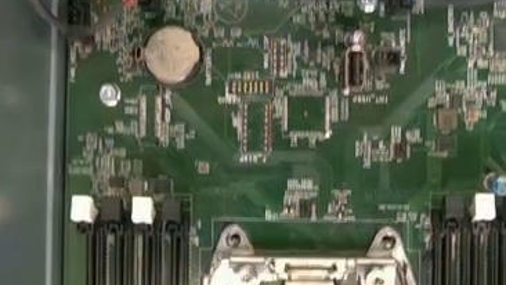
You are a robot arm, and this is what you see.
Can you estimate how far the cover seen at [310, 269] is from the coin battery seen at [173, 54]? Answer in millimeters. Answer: 90 mm.
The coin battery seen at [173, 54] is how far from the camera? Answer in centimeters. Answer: 19.6 cm.
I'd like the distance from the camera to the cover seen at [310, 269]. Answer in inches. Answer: 7.6 in.
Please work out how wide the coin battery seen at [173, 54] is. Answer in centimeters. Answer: 2.1 cm.
